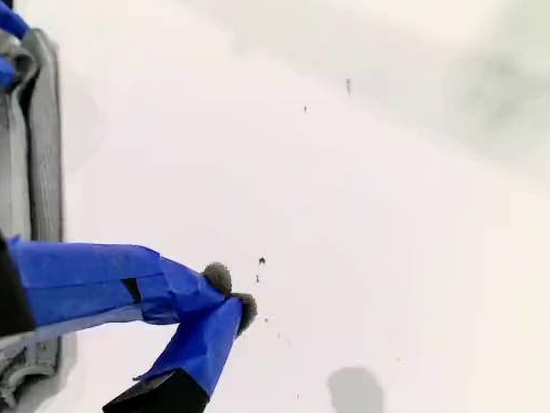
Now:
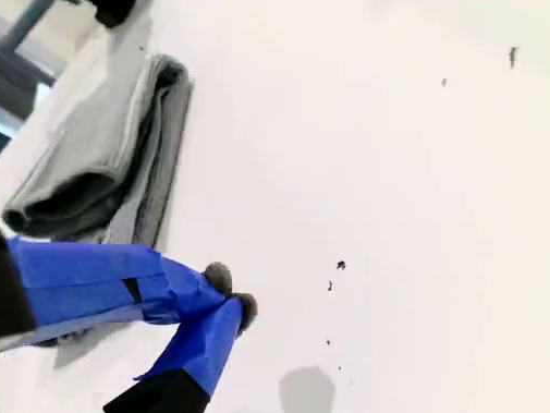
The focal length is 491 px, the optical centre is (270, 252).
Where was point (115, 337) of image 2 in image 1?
[84, 359]
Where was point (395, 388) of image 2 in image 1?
[320, 331]
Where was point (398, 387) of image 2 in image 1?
[321, 329]
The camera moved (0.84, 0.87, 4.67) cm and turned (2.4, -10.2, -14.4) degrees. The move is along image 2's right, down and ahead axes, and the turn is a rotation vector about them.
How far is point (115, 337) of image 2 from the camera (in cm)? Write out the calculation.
Same point in image 1: (84, 359)
Lens distortion: small
Corrected for the turn = (84, 359) rotated by (-2.4, 10.2, 14.4) degrees = (155, 337)
Shift in x = 155 - 115 = 40 px
Pixels from centre = 155 - 270 = -115 px
Depth = (focal length * move right - pixels from centre * move ahead) / shift = (491 * 0.84 - (-115) * 4.67) / 40 = (412.44 - (-537.05)) / 40 = 949.49 / 40 = 23.7 cm
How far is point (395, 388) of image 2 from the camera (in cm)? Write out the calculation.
Same point in image 1: (320, 331)
Lens distortion: small
Corrected for the turn = (320, 331) rotated by (-2.4, 10.2, 14.4) degrees = (386, 377)
Shift in y = 377 - 388 = -11 px
Pixels from centre = 377 - 252 = 125 px
Depth = (focal length * move down - pixels from centre * move ahead) / shift = (491 * 0.87 - 125 * 4.67) / (-11) = (427.17 - 583.75) / (-11) = -156.58 / (-11) = 14.2 cm
